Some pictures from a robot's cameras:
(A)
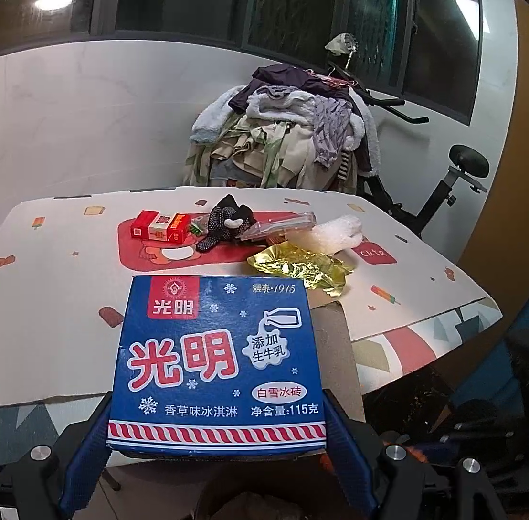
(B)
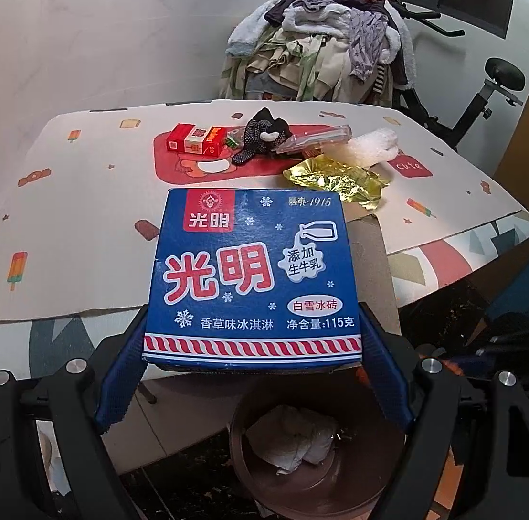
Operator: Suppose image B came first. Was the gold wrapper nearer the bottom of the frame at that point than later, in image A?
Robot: no
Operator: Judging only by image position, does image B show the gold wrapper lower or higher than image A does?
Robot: higher
